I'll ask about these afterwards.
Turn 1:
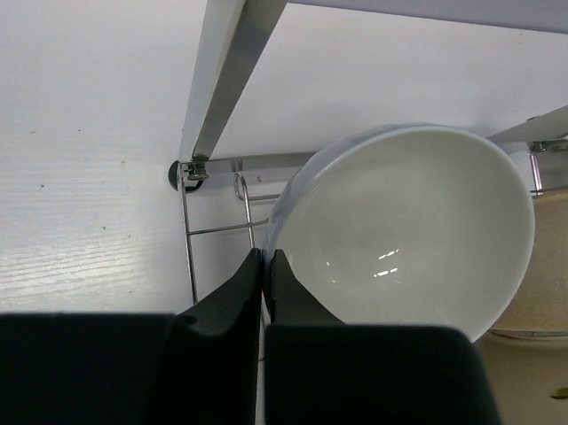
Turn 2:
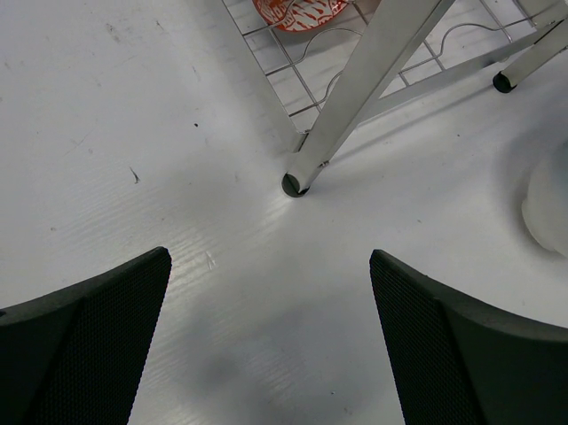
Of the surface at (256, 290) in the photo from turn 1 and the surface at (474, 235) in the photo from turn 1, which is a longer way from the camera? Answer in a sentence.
The surface at (474, 235) in the photo from turn 1 is further away.

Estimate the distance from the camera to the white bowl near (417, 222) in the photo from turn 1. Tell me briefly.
0.165 m, roughly.

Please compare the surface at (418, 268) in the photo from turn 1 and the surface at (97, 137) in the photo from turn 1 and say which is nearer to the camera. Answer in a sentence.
The surface at (418, 268) in the photo from turn 1 sits closer.

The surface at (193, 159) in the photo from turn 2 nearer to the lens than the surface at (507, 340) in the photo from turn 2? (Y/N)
N

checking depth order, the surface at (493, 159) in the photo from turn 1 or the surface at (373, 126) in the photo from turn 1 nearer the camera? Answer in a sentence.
That's the surface at (493, 159) in the photo from turn 1.

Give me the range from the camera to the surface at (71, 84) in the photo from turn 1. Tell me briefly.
About 0.220 m.

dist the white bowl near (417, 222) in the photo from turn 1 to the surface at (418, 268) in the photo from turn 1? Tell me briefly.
0.024 m or so.

